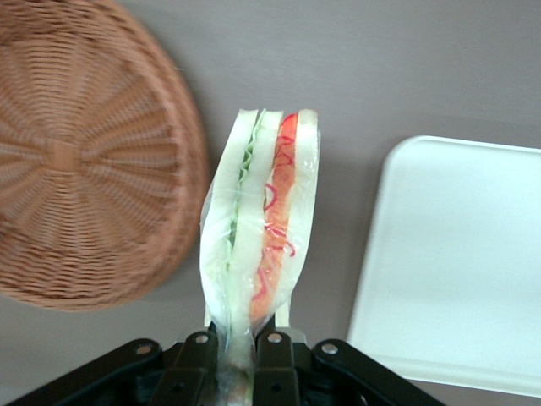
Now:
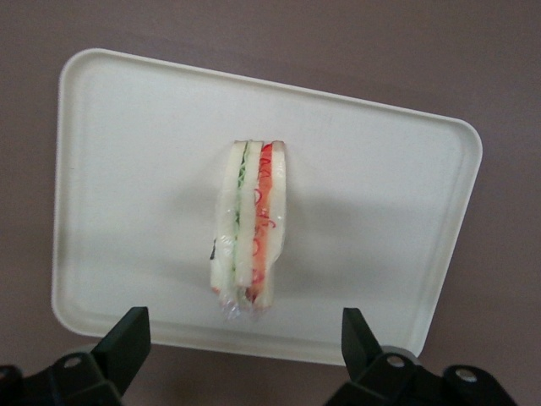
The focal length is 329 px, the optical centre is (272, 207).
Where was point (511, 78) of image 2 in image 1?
out of view
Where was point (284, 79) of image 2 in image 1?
out of view
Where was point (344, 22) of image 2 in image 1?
out of view
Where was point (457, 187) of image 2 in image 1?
out of view
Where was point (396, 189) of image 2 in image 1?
out of view
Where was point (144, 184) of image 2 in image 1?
[439, 246]
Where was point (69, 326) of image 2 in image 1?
hidden
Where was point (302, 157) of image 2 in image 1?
out of view
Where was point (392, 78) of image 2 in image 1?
out of view
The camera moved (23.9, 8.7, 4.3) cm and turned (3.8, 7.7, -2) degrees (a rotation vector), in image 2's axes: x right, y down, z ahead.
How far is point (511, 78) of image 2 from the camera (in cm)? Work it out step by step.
Same point in image 1: out of view, so can't triangulate
Depth ≈ 29.7 cm
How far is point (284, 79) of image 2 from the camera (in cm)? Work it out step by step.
Same point in image 1: out of view, so can't triangulate
Depth ≈ 28.8 cm
